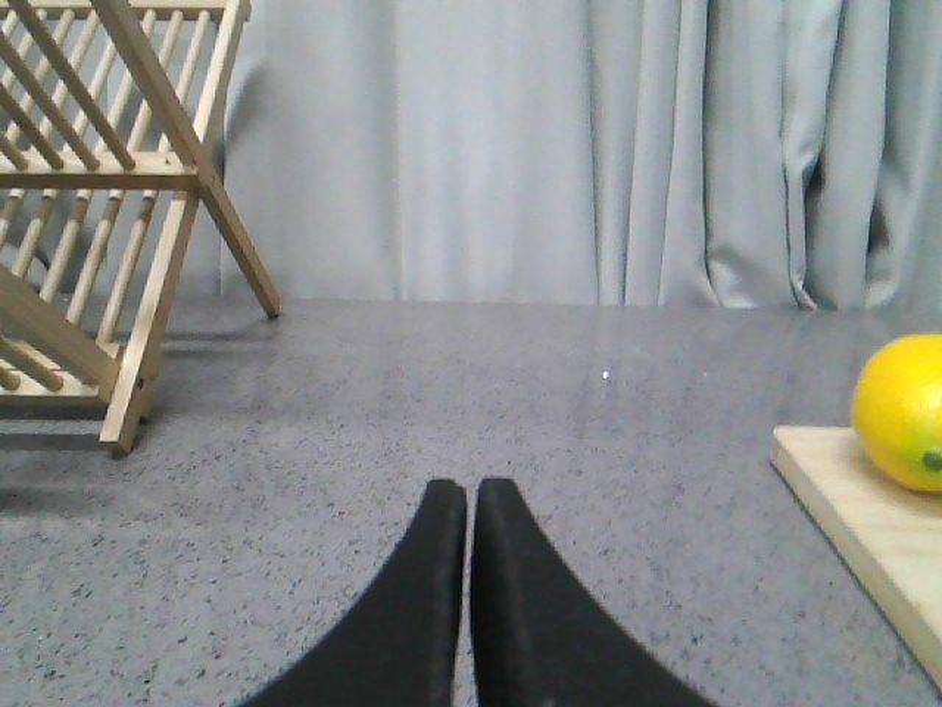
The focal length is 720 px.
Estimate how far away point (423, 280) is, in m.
0.721
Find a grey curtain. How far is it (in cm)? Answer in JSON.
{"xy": [590, 146], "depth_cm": 67.9}
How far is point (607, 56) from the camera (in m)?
0.669
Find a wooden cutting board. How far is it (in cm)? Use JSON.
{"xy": [867, 514], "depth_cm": 30.7}
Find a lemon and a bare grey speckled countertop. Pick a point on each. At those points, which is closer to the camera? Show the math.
Lemon: pixel (901, 408), depth ~ 30.7 cm
Bare grey speckled countertop: pixel (442, 396), depth ~ 48.0 cm
Compare the depths: 30.7 < 48.0
Closer to the camera: lemon
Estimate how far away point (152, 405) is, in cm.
46.2
